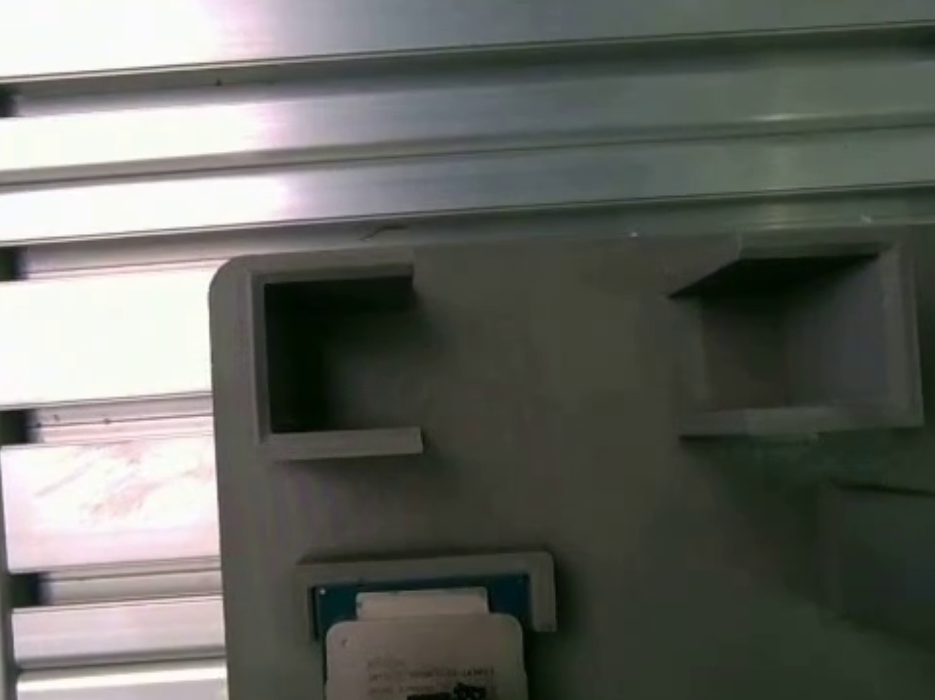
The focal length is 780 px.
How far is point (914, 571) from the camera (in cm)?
15.4
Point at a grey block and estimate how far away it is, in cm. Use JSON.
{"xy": [793, 337], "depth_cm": 17.7}
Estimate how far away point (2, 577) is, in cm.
18.8
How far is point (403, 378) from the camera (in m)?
0.182
